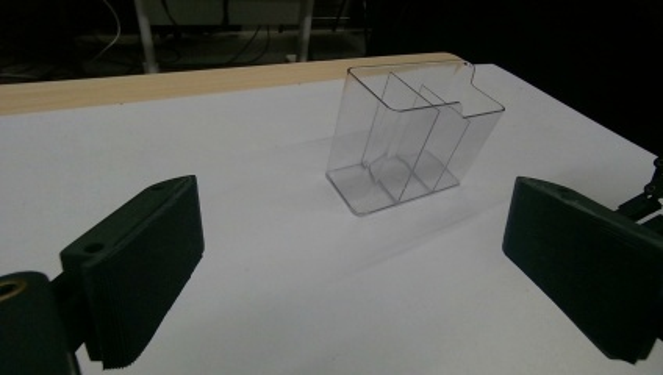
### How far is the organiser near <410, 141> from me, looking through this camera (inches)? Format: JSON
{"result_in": 9.4}

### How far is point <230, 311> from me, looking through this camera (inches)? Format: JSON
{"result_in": 8.1}

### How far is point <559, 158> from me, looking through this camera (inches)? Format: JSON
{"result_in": 16.0}

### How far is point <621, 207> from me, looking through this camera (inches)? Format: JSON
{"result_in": 11.6}

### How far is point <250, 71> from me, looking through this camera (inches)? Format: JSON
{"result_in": 18.7}

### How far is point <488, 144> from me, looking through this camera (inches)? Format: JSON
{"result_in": 15.8}

